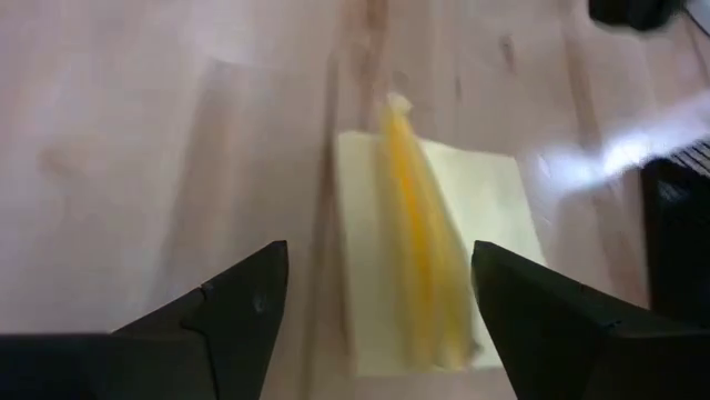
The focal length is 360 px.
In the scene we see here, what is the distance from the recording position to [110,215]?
10.5 centimetres

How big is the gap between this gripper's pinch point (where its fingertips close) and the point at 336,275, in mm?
19

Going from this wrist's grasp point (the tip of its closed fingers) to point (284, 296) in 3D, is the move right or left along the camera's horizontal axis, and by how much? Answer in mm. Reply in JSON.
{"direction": "left", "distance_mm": 30}

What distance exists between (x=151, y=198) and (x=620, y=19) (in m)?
0.128

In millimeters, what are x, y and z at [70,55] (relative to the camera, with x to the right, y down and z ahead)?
(-93, -46, 117)

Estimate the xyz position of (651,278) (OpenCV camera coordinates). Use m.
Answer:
(0.122, 0.034, 0.146)

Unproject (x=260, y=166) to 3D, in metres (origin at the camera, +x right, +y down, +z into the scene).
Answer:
(-0.032, -0.010, 0.122)

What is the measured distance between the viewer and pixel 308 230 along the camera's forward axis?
0.391 feet

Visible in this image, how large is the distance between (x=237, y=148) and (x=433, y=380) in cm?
9.9

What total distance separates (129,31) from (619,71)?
23.4 cm

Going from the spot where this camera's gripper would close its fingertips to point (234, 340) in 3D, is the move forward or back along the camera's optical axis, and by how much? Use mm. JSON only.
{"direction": "back", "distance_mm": 42}

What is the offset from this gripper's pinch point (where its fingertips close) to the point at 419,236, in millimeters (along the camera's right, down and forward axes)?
(11, -5, 11)

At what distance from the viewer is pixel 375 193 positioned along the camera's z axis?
5.03 inches

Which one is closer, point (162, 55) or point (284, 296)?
point (284, 296)

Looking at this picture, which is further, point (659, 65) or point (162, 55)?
point (659, 65)

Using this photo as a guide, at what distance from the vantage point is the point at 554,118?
16.8cm

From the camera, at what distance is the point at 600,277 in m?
0.145

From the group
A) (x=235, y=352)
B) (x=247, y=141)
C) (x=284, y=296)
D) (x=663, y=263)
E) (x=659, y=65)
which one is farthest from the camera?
(x=659, y=65)

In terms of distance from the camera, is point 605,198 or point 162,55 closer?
point 162,55

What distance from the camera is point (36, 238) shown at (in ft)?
0.321

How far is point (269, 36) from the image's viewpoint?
0.140 metres

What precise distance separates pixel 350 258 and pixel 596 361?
71mm

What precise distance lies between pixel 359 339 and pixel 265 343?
0.034m

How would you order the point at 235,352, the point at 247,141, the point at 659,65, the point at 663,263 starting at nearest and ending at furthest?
1. the point at 235,352
2. the point at 247,141
3. the point at 663,263
4. the point at 659,65

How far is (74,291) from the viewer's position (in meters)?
0.096

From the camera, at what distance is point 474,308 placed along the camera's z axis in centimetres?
11.4

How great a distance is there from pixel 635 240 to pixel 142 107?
202 mm
